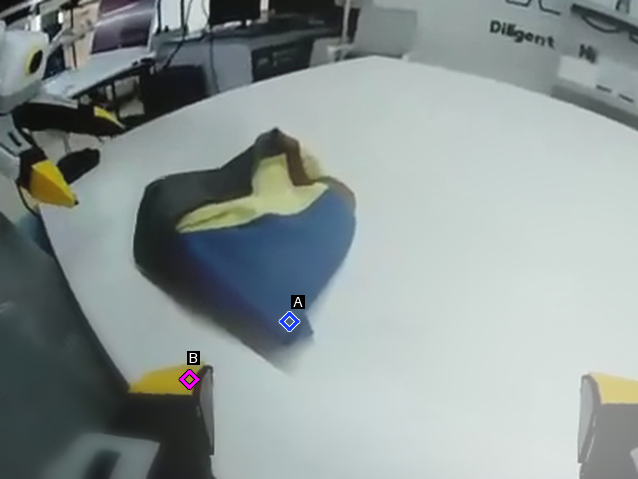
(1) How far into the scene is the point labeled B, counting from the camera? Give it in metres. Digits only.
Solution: 0.095
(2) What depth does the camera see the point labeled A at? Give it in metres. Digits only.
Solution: 0.215
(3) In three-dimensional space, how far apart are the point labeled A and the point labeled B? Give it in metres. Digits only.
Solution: 0.123
